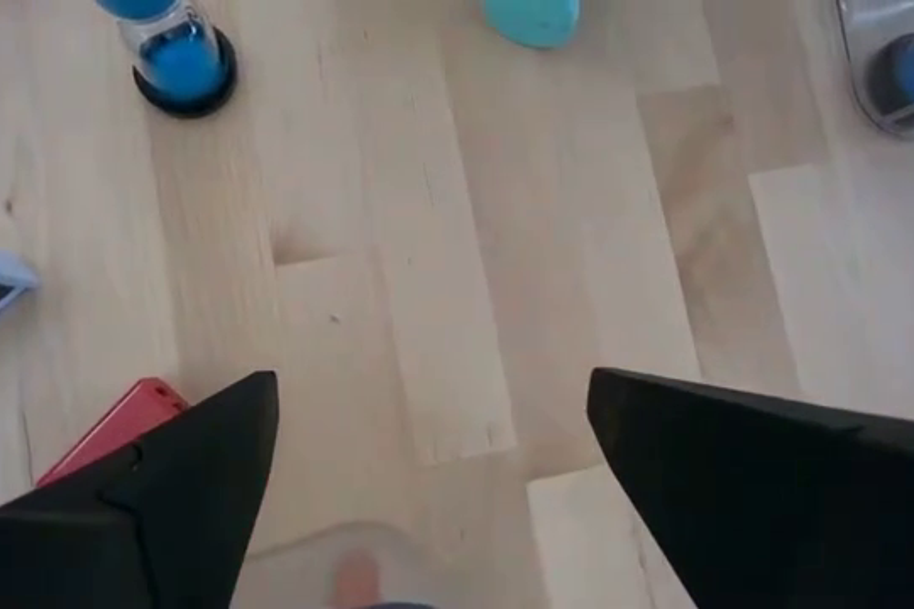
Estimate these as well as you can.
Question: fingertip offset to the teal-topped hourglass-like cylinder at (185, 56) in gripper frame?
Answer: Left 9.5 centimetres, up 7.2 centimetres, forward 15.2 centimetres

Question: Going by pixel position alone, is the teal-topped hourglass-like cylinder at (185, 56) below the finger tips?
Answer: No

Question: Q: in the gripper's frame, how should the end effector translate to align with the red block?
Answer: Left 10.2 centimetres, down 5.5 centimetres

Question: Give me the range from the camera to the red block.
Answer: 21.3 centimetres

